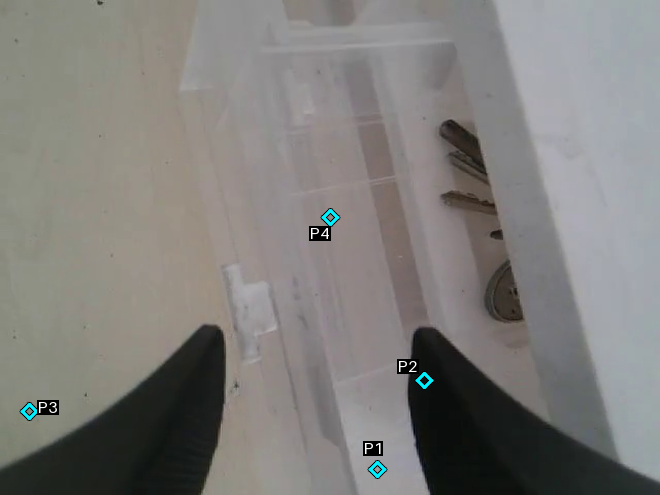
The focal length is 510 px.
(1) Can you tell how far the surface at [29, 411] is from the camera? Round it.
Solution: 0.27 metres
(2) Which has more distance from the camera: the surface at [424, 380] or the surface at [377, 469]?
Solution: The surface at [377, 469]
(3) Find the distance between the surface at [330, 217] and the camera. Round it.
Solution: 0.35 metres
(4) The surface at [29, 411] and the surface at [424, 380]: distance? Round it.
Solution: 0.25 metres
